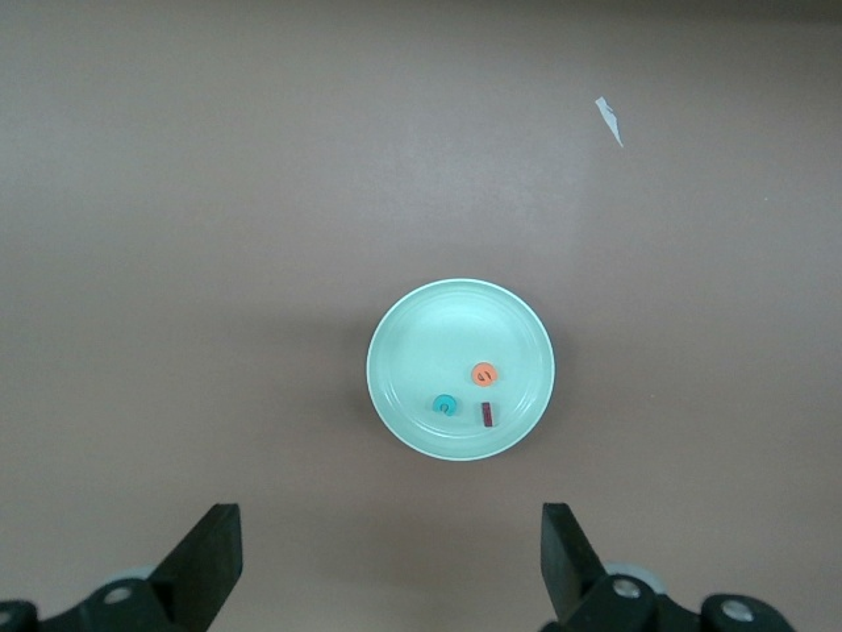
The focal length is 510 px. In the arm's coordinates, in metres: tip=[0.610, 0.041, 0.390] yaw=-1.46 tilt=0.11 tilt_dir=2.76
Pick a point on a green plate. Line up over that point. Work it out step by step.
Green plate: at (447, 336)
Where the gripper would land: (433, 314)
Error right in the picture ≈ 0.014 m
Error up in the picture ≈ -0.024 m
Picture right, in the arm's axes = (cos(yaw), sin(yaw)) = (cos(-1.46), sin(-1.46)) = (0.111, -0.994)
Picture up, in the arm's axes = (-sin(yaw), cos(yaw)) = (0.994, 0.111)
Move = error right × picture right + error up × picture up = 0.014 × (0.111, -0.994) + (-0.024) × (0.994, 0.111) = (-0.022, -0.017) m
New position = tip + move = (0.610, 0.041) + (-0.022, -0.017) = (0.588, 0.024) m
Length of the move = √((-0.022)² + (-0.017)²) = 0.028 m
Lined up before the move (within 0.02 m)? 0.028 ≥ 0.02, so no
